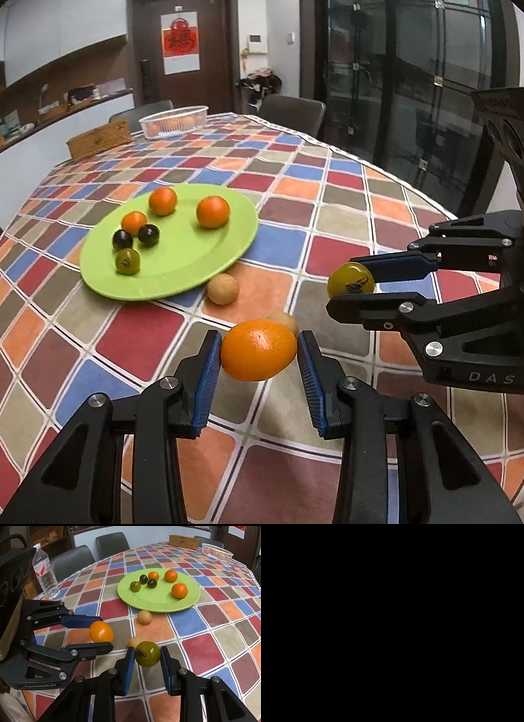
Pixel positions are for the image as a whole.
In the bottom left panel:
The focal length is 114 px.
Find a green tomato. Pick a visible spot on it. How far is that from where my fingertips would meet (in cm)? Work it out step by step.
Where the fingertips would meet: pixel (148, 650), depth ≈ 12.9 cm
Green tomato: pixel (148, 653), depth ≈ 10.4 cm
Forward = object depth - fingertip depth = 10.4 - 12.9 = -2.5 cm
Right of the fingertips ≈ 0.0 cm
Down from the fingertips ≈ -0.4 cm
Straight-line distance = sqrt(forward^2 + right^2 + down^2) = sqrt((-2.5)^2 + 0.0^2 + (-0.4)^2) = 2.5 cm
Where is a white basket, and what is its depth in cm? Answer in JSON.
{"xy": [217, 552], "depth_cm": 56.7}
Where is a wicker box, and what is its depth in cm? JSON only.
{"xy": [183, 542], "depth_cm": 76.0}
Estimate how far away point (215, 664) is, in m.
0.158
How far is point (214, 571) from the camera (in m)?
0.437
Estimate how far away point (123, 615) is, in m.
0.242
